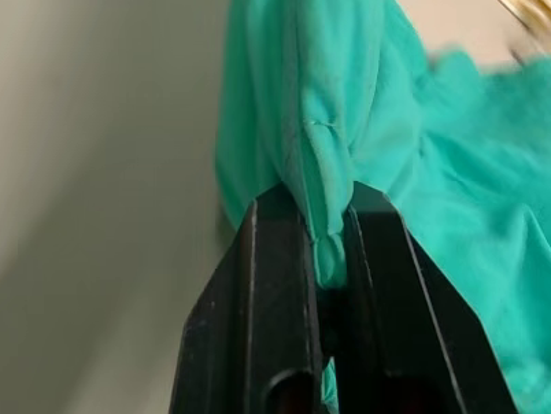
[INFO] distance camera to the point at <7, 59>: 7.2 inches
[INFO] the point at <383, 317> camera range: 2.5 inches
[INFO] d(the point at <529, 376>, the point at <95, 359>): 6.5 inches
